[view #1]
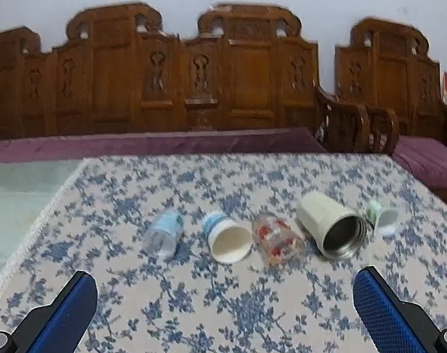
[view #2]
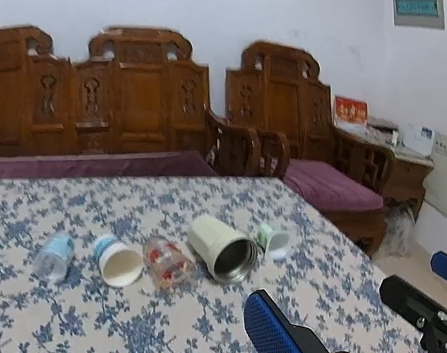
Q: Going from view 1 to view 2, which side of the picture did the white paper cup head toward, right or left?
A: left
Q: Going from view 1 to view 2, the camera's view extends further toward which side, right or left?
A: right
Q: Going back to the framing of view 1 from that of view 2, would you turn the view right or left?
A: left
